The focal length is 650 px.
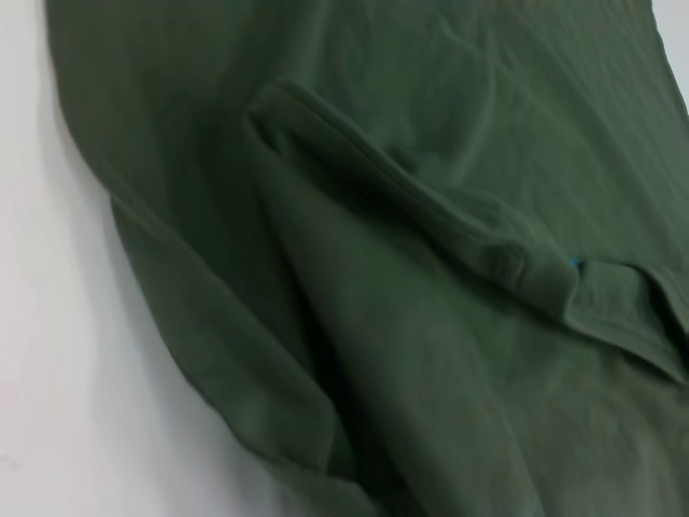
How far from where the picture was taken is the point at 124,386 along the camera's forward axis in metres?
0.181

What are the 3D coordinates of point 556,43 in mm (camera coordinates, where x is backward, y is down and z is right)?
(-401, -133, 133)

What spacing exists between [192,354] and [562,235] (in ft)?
0.700

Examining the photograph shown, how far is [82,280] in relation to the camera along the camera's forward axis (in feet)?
0.604

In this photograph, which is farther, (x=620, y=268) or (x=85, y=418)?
(x=620, y=268)

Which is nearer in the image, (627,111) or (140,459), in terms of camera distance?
(140,459)

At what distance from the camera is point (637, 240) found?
0.377m

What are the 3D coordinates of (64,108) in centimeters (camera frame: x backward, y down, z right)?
(-19.7, -4.6, -8.1)

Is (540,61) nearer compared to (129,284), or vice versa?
(129,284)

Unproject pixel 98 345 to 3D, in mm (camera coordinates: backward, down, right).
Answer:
(-181, 23, -65)

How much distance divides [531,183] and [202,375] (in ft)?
0.682

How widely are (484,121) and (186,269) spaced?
0.187 metres

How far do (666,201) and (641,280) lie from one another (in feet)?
0.272

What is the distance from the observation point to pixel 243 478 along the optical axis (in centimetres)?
19.3

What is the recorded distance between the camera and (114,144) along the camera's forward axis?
0.203 m

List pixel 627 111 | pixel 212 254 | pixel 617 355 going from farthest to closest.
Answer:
1. pixel 627 111
2. pixel 617 355
3. pixel 212 254

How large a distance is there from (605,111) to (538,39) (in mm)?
62

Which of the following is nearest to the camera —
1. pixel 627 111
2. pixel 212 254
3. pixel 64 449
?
pixel 64 449

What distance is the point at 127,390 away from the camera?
181 mm

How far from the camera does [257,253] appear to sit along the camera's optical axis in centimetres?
21.9

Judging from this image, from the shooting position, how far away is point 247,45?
247 mm

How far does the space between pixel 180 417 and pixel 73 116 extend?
9.5cm

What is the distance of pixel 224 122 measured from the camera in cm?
22.8
